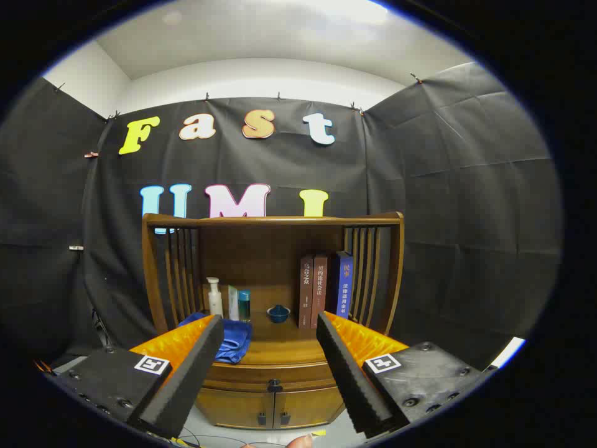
the point at (196, 118) camera distance ... 102.3cm
larger camera distance the folded blue cloth seen at (235, 342) or the countertop seen at (278, 348) ... The countertop
sensor-to-glossy brown wooden cabinet seen at (272, 373) distance ... 33.1cm
the blue bowl seen at (278, 313) depth from viewpoint ... 58.9cm
the point at (362, 137) z-depth ... 127.2cm
